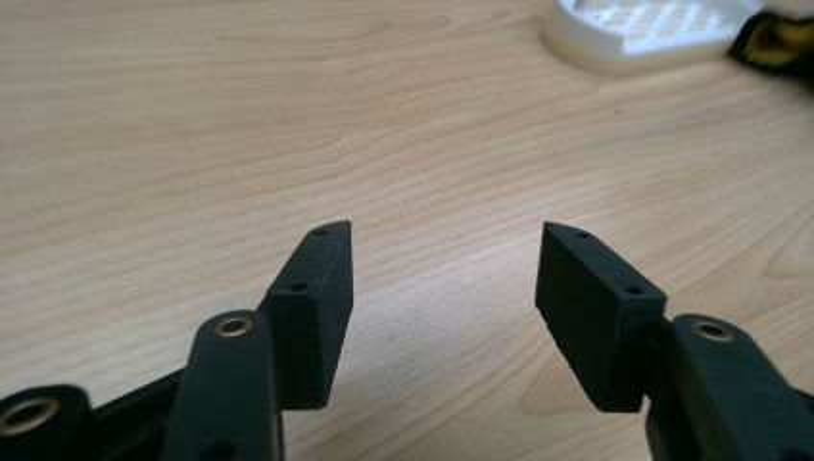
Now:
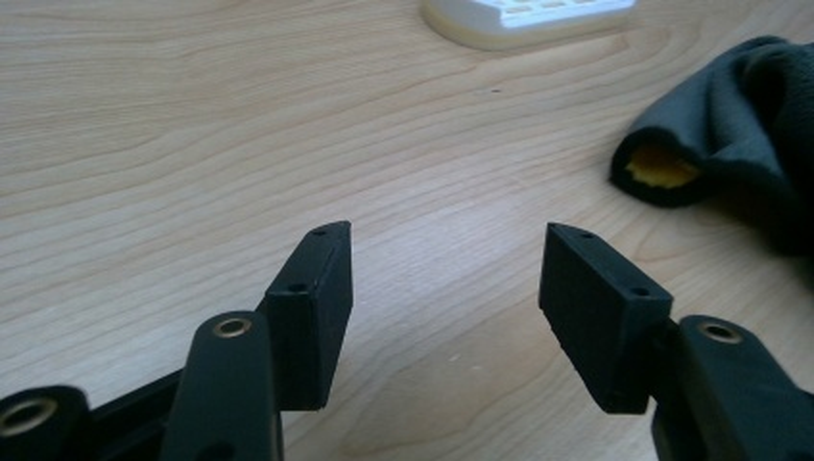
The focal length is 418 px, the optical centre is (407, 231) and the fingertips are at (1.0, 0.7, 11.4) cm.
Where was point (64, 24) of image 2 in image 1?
[253, 45]
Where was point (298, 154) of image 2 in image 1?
[452, 160]
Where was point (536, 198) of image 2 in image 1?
[664, 212]
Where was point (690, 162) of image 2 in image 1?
out of view
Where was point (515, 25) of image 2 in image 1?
[634, 51]
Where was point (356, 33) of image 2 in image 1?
[486, 55]
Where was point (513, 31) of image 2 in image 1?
[632, 56]
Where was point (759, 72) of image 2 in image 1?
out of view
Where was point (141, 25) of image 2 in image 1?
[311, 46]
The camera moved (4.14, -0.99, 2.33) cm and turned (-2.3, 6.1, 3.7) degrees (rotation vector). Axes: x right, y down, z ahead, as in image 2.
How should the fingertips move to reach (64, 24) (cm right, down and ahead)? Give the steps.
Match in image 1: (253, 45)
Lens distortion: small
Without the rotation = (253, 45) rotated by (2.3, -6.1, -3.7) degrees = (183, 27)
Disparity in x = 183 - 64 = 119 px
Pixels from centre = 183 - 407 = -224 px
Depth = (focal length * move right - pixels from centre * move ahead) / disparity = (418 * 4.14 - (-224) * 2.33) / 119 = (1730.52 - (-521.92)) / 119 = 2252.44 / 119 = 18.9 cm
Right of the camera ~ -15.7 cm
Down from the camera ~ -9.5 cm
From the fingertips = (right, down, depth) - fingertips = (-15.7, -9.5, 18.9) - (1.0, 0.7, 11.4) = (-16.7, -10.2, 7.5) cm
Between the fingers? no
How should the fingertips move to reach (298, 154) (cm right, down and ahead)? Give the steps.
Match in image 1: (452, 160)
Lens distortion: small
Without the rotation = (452, 160) rotated by (2.3, -6.1, -3.7) degrees = (402, 142)
Disparity in x = 402 - 298 = 104 px
Pixels from centre = 402 - 407 = -5 px
Depth = (focal length * move right - pixels from centre * move ahead) / disparity = (418 * 4.14 - (-5) * 2.33) / 104 = (1730.52 - (-11.65)) / 104 = 1742.17 / 104 = 16.8 cm
Right of the camera = (x - centre x) * depth / focal length = (298 - 407) * 16.8 / 418 = -4.4 cm
Down from the camera = (y - centre y) * depth / focal length = (154 - 231) * 16.8 / 418 = -3.1 cm
From the fingertips = (right, down, depth) - fingertips = (-4.4, -3.1, 16.8) - (1.0, 0.7, 11.4) = (-5.4, -3.8, 5.4) cm
Between the fingers? no
